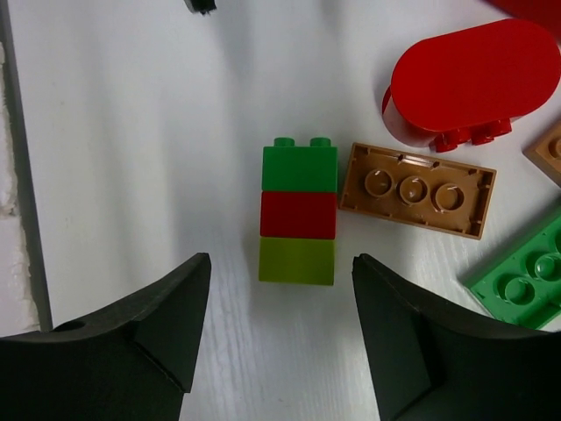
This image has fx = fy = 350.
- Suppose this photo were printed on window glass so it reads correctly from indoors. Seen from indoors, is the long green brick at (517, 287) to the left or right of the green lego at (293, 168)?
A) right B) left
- A)
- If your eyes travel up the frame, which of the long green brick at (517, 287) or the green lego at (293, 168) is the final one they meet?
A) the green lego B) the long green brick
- A)
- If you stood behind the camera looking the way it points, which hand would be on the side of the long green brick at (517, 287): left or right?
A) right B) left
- A)
